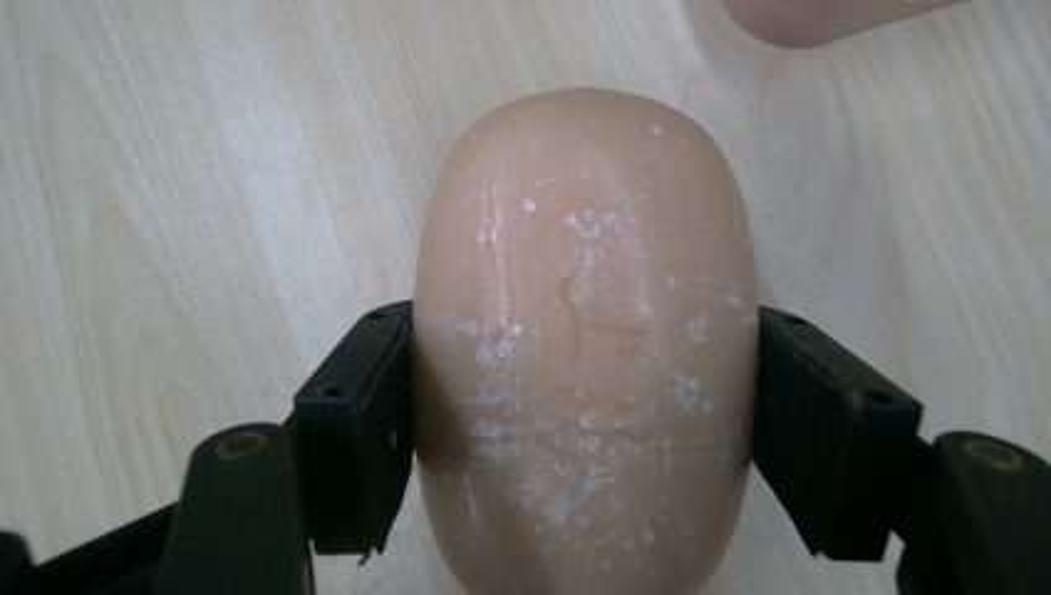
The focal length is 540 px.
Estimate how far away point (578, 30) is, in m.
0.14
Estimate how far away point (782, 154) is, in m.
0.14
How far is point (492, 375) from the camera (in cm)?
7.0
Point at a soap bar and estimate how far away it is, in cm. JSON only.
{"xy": [586, 321], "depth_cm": 6.7}
